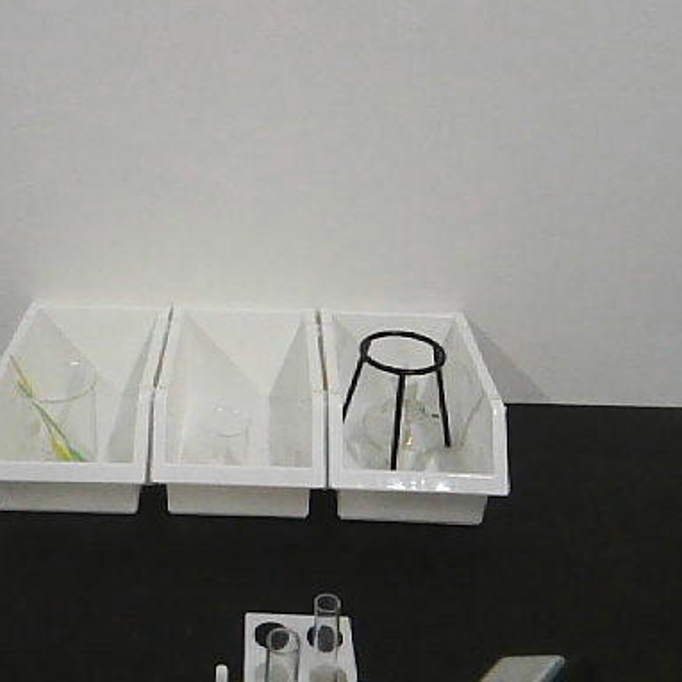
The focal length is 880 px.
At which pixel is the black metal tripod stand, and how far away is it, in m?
(440, 350), 0.939 m
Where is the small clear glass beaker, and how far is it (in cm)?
(225, 429), 92.6 cm
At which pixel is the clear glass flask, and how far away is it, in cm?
(416, 447), 89.0 cm
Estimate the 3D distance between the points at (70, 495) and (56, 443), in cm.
8.8
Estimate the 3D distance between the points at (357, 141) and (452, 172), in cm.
10.1
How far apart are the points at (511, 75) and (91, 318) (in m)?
0.496
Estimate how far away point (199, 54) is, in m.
0.850
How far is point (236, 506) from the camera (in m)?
0.803
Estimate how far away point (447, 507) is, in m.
0.794
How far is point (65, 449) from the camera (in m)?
0.881
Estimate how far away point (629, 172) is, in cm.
88.3
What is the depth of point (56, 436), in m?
0.873
